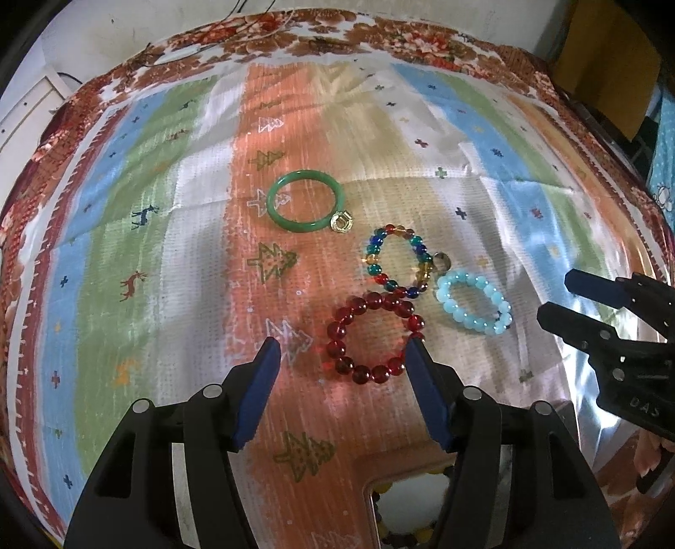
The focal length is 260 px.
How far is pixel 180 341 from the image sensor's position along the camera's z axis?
0.556 ft

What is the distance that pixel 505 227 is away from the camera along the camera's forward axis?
0.249 meters

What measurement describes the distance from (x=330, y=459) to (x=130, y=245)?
26.8cm

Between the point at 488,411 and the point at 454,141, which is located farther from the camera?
the point at 454,141

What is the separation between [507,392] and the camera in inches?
6.80

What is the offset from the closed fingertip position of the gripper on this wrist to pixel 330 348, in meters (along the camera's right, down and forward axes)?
(-0.008, 0.015, 0.051)

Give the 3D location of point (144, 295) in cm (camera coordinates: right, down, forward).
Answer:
(-17.5, 1.5, 18.1)

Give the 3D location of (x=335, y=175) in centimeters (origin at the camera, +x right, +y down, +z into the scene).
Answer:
(-0.7, -10.8, 25.7)

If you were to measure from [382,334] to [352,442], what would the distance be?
0.275ft

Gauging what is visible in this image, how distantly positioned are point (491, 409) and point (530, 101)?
0.964 metres

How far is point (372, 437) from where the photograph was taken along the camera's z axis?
159mm

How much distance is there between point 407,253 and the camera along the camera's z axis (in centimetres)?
22.3

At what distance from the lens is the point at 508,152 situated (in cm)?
32.6

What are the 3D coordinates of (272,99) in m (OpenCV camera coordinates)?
(-0.109, -0.279, 0.323)

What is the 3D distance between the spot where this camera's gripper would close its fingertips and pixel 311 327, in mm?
63

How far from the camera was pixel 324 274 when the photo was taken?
0.209 meters

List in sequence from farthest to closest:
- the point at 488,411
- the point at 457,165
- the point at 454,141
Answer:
the point at 454,141, the point at 457,165, the point at 488,411

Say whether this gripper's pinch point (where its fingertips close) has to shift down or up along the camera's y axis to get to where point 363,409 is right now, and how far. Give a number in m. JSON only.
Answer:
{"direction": "down", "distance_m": 0.058}

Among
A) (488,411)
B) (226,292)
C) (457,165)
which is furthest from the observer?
(457,165)

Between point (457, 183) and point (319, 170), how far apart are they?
0.159 m

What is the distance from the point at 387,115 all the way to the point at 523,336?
332 mm

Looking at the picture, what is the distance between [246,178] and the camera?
0.248m

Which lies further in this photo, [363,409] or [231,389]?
[363,409]

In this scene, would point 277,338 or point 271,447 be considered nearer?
point 271,447

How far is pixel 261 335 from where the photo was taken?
7.13 inches

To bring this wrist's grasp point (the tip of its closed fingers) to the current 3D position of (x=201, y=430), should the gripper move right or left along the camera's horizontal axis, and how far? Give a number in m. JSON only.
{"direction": "left", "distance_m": 0.040}

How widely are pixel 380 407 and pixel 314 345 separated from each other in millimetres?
66
